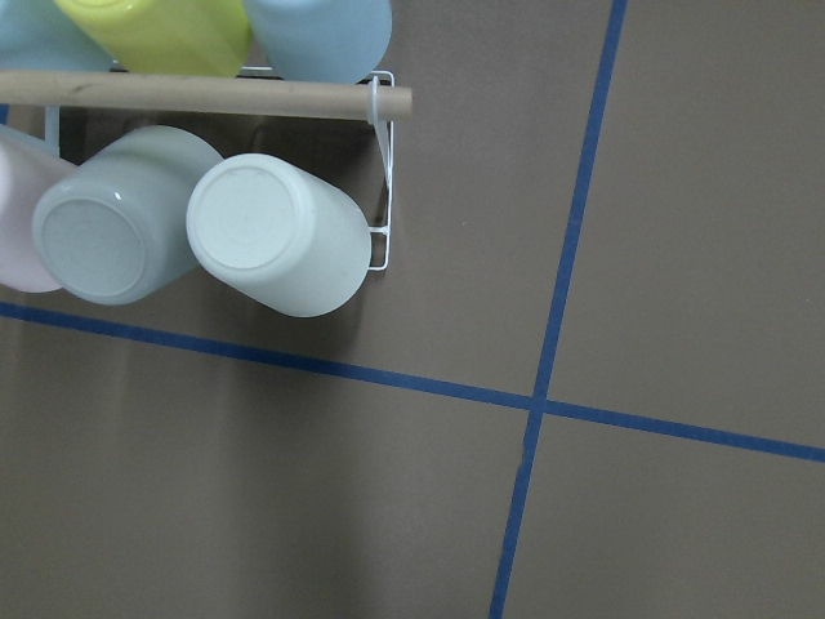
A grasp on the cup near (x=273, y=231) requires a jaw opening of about 5.9 centimetres.
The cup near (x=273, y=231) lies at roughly 24.7 centimetres from the camera.
